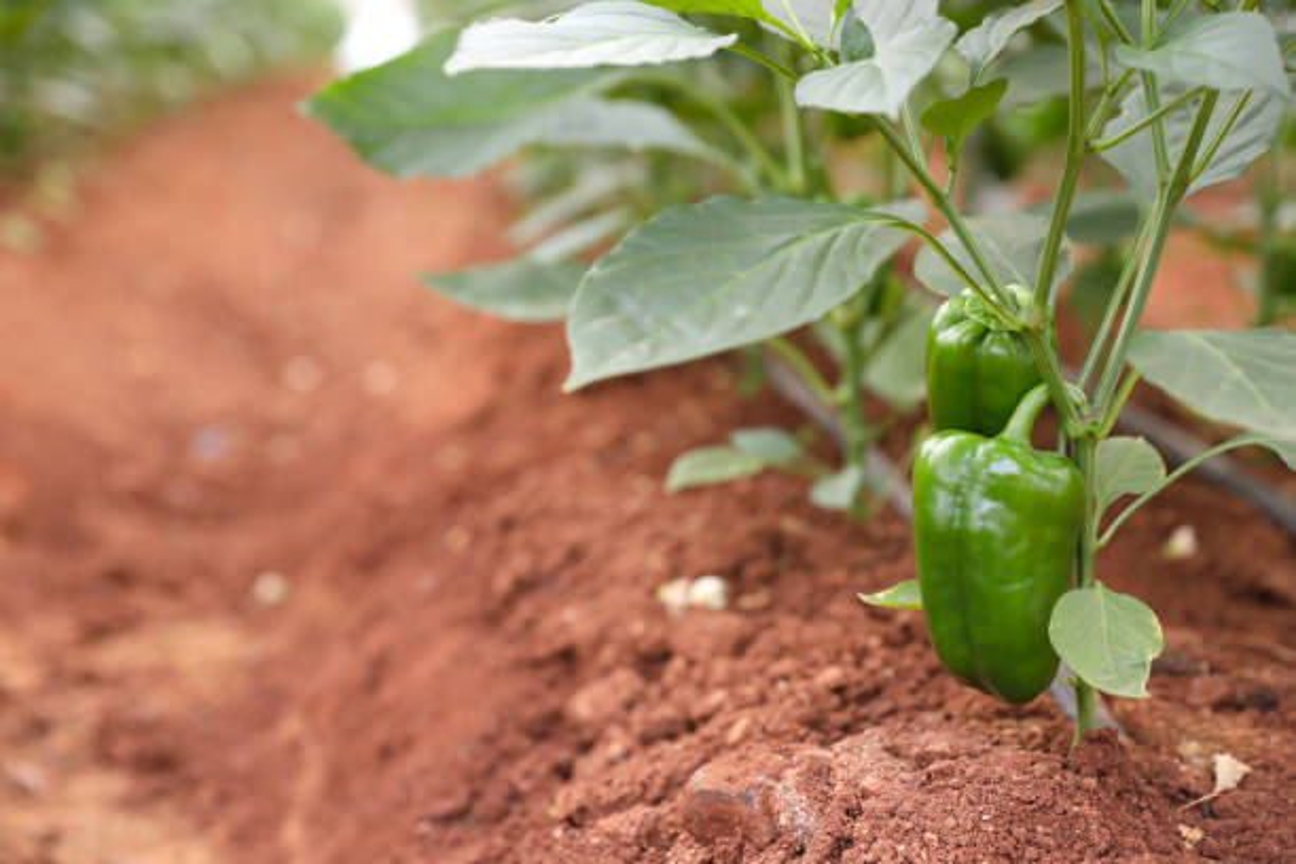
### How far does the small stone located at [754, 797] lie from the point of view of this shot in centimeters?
68 centimetres.

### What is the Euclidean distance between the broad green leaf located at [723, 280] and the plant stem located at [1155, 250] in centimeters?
17 centimetres.

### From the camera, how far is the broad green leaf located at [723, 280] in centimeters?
61 centimetres.

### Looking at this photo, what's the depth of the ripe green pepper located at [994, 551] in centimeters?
63 centimetres.

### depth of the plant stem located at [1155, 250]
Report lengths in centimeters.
62 centimetres.

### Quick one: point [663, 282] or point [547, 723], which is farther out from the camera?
Point [547, 723].

